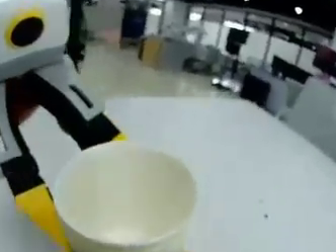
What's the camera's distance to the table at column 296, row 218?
33.2 cm
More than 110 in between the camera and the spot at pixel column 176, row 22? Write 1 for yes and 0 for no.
1
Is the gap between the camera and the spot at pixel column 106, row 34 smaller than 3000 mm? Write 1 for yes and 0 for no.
0
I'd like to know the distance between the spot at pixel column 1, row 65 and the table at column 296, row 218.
47.0 cm
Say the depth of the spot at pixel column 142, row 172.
12.8 cm
